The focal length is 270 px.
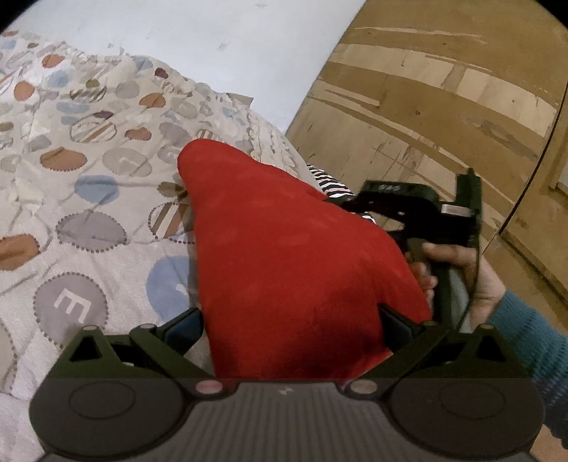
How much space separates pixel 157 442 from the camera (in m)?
0.04

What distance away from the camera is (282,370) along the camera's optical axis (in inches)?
4.68

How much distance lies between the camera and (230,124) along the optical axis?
579mm

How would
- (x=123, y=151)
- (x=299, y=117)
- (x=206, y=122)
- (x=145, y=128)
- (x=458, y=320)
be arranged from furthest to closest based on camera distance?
(x=299, y=117) → (x=206, y=122) → (x=145, y=128) → (x=123, y=151) → (x=458, y=320)

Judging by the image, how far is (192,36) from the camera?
3.257ft

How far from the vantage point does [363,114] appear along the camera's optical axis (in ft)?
3.48

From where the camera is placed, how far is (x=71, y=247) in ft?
0.50

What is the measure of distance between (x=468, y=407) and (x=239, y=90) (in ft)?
5.23

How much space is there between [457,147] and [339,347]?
34.55 inches

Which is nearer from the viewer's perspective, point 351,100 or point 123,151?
point 123,151

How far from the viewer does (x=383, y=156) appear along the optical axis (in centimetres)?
95.1

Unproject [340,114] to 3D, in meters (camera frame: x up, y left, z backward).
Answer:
(0.664, -0.268, -1.181)

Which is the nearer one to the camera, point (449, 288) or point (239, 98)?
point (449, 288)

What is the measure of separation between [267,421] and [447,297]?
247mm

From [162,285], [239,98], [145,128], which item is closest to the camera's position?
[162,285]

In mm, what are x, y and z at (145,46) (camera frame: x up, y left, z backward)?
(1048, 742, -922)

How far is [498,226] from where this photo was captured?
0.58 m

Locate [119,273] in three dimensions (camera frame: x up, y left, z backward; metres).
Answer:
(-0.019, 0.125, -0.168)

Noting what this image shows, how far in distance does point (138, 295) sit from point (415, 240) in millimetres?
274

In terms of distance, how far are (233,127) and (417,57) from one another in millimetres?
907

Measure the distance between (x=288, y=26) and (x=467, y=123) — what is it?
1.14 meters

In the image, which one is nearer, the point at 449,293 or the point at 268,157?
the point at 449,293

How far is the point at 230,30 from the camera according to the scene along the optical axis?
1.04 metres
